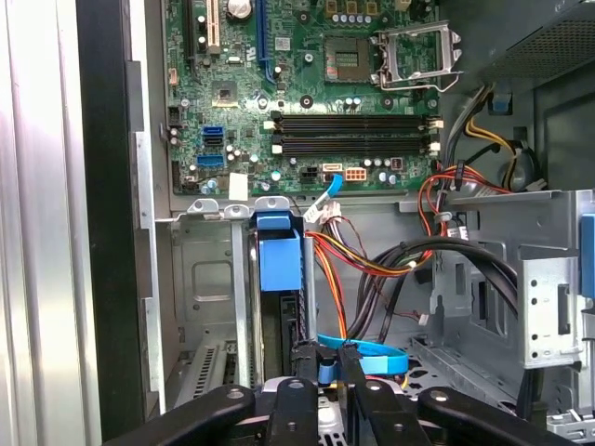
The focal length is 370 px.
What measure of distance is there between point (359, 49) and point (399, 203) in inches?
5.90

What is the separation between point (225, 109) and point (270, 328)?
0.696 feet

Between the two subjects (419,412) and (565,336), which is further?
(565,336)

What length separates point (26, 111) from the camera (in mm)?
322

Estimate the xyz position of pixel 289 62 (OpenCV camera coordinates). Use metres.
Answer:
(-0.007, -0.151, 0.335)

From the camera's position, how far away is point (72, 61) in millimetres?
324

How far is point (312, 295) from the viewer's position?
0.20m

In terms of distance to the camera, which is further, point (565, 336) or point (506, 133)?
point (506, 133)

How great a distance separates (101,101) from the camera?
162 millimetres

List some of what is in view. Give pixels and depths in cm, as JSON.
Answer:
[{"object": "disk", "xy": [280, 317], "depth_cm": 19.6}]

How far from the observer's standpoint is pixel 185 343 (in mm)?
337

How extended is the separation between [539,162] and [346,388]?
0.36m

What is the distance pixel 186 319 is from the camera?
13.33 inches

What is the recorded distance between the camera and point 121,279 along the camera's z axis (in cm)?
16.5

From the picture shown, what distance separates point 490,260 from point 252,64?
0.839 feet

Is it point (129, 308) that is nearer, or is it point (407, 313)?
point (129, 308)

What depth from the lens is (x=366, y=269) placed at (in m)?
0.30

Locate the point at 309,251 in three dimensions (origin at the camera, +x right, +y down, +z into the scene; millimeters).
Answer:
(6, 13, 202)
